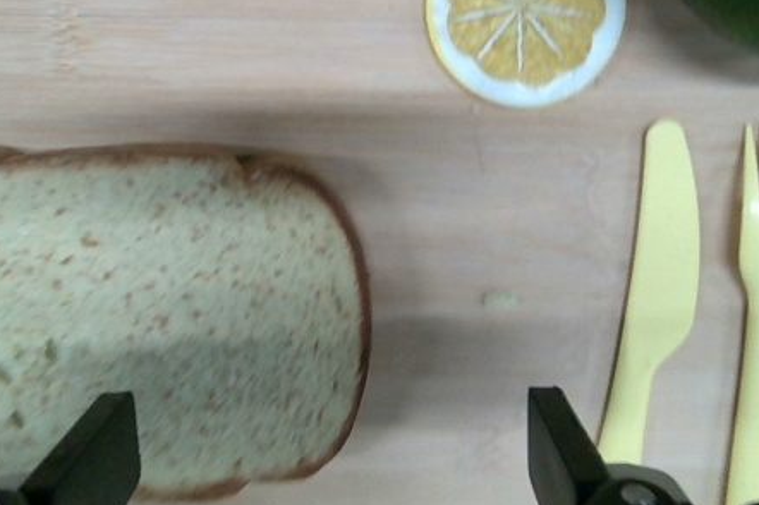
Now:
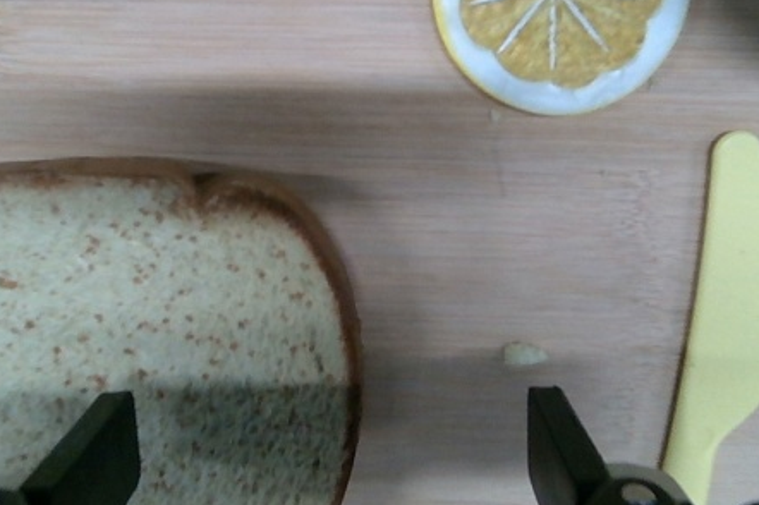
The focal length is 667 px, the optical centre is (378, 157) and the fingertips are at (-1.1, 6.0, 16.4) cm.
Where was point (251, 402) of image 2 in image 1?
[283, 336]
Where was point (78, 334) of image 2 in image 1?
[146, 283]
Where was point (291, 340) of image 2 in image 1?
[316, 286]
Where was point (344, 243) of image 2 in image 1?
[357, 209]
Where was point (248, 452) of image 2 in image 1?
[280, 377]
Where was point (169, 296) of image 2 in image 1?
[219, 251]
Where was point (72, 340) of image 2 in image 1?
[141, 288]
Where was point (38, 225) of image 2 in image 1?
[116, 195]
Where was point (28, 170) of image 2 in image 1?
[108, 152]
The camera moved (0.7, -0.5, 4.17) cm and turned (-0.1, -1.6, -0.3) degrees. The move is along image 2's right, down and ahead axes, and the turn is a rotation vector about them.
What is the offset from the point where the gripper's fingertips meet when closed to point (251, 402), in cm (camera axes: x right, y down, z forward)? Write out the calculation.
Same point in image 1: (283, 336)
Lens distortion: small
Without the rotation = (283, 336) rotated by (0.1, 1.6, 0.3) degrees = (301, 334)
Disparity in y = 334 − 402 = -68 px
Pixels from centre = 334 − 157 = 177 px
Depth = (focal length × move down − pixels from centre × move ahead) ÷ disparity = (667 × (-0.5) − 177 × 4.17) ÷ (-68) = (-333.5 − 738.09) ÷ (-68) = -1071.59 ÷ (-68) = 15.8 cm
Right of the camera = (x − centre x) × depth ÷ focal length = (251 − 378) × 15.8 ÷ 667 = -3.0 cm
Down from the camera = (y − centre y) × depth ÷ focal length = (402 − 157) × 15.8 ÷ 667 = 5.8 cm
From the fingertips = (right, down, depth) − fingertips = (-3.0, 5.8, 15.8) − (-1.1, 6.0, 16.4) = (-1.9, -0.2, -0.6) cm
Is that point where the fingertips would close? yes
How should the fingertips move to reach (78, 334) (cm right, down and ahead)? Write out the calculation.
Same point in image 1: (146, 283)
Lens distortion: small
Without the rotation = (146, 283) rotated by (0.1, 1.6, 0.3) degrees = (166, 279)
Disparity in x = 166 − 78 = 88 px
Pixels from centre = 166 − 378 = -212 px
Depth = (focal length × move right − pixels from centre × move ahead) ÷ disparity = (667 × 0.7 − (-212) × 4.17) ÷ 88 = (466.9 − (-884.04)) ÷ 88 = 1350.94 ÷ 88 = 15.4 cm
Right of the camera = (x − centre x) × depth ÷ focal length = (78 − 378) × 15.4 ÷ 667 = -6.9 cm
Down from the camera = (y − centre y) × depth ÷ focal length = (334 − 157) × 15.4 ÷ 667 = 4.1 cm
From the fingertips = (right, down, depth) − fingertips = (-6.9, 4.1, 15.4) − (-1.1, 6.0, 16.4) = (-5.8, -1.9, -1.0) cm
Is that point where the fingertips would close? no
